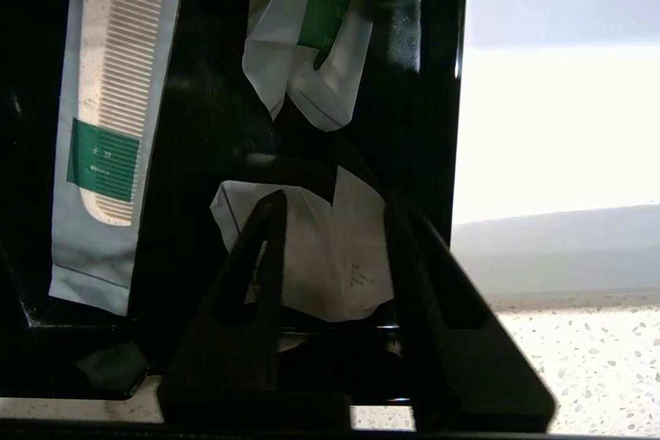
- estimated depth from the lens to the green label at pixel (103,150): 162 millimeters
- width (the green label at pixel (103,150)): 27 millimeters
